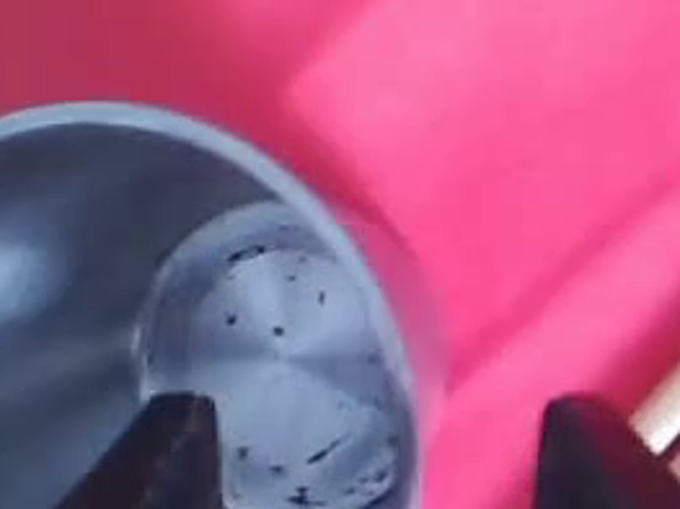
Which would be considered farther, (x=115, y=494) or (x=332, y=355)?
(x=332, y=355)

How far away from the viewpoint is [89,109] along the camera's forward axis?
144 mm

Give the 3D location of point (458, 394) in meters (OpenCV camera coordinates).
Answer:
(0.020, 0.023, 0.212)

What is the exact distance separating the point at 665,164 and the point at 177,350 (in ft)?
0.290

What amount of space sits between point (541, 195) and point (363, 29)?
0.041 meters

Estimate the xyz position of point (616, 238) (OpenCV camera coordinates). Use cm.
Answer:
(4.4, -0.3, 20.4)

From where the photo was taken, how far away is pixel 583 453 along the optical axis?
0.104m

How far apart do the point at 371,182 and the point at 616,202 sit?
4.1 centimetres

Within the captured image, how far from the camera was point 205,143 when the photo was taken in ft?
0.461

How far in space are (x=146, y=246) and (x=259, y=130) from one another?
27 mm

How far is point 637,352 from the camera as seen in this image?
204mm

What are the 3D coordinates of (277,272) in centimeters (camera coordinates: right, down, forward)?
(-1.1, 0.3, 21.8)

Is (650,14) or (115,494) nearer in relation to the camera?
(115,494)

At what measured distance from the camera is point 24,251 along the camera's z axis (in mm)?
182

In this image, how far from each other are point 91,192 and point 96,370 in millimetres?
44

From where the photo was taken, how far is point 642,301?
203 millimetres

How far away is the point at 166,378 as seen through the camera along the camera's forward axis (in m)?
0.224

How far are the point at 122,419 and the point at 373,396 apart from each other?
4.3 centimetres

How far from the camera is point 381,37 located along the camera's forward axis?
0.211m

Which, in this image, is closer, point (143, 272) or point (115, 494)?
point (115, 494)

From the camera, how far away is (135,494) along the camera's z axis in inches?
3.81
